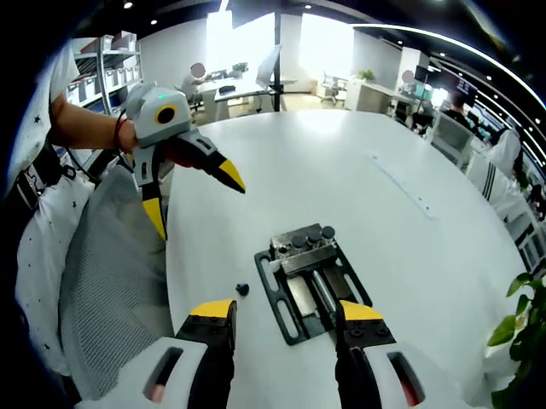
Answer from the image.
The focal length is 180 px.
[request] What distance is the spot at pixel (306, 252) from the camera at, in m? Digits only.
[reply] 0.240
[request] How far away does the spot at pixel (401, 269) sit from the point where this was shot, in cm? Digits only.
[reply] 26.7
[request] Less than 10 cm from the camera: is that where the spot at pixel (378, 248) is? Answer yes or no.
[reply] no
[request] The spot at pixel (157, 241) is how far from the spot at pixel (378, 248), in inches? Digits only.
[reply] 16.9
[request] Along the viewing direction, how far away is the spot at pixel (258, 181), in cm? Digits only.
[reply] 40.7
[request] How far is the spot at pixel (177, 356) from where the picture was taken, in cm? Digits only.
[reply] 4.7
